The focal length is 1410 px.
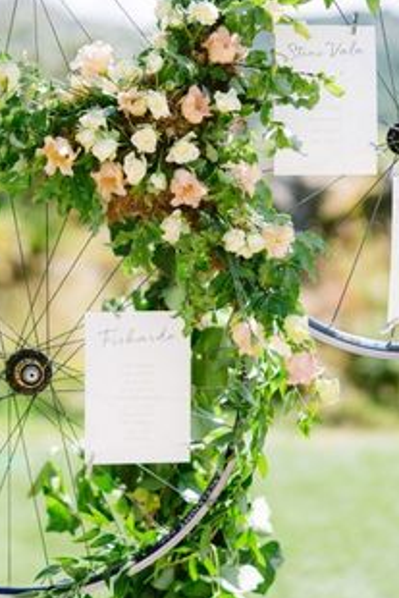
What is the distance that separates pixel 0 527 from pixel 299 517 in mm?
930

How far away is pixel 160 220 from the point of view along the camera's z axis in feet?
5.33

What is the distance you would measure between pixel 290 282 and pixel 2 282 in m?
5.16

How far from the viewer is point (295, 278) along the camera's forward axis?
1.61m

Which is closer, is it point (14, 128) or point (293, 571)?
point (14, 128)

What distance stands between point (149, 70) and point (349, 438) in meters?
4.19

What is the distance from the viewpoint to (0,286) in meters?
6.66

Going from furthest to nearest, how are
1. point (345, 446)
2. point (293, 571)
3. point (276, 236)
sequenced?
1. point (345, 446)
2. point (293, 571)
3. point (276, 236)

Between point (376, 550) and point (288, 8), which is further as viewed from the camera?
point (376, 550)

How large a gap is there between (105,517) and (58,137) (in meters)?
0.49

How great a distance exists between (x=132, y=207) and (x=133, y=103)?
127 millimetres

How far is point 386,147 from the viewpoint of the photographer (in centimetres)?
175

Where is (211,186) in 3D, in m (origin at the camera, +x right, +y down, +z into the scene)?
(0.01, -0.13, 1.60)

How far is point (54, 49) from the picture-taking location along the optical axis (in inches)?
276

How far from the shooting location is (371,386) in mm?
6013

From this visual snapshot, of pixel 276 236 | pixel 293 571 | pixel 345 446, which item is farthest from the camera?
pixel 345 446

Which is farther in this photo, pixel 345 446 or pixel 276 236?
pixel 345 446

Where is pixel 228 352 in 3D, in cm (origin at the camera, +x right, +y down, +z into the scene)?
(3, 6, 166)

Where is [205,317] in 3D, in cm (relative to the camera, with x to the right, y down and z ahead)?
(1, 2, 173)

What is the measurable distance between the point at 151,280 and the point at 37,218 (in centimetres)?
475

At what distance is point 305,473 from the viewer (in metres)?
4.84

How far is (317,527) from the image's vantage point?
4.26 metres

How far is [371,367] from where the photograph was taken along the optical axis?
6049 mm
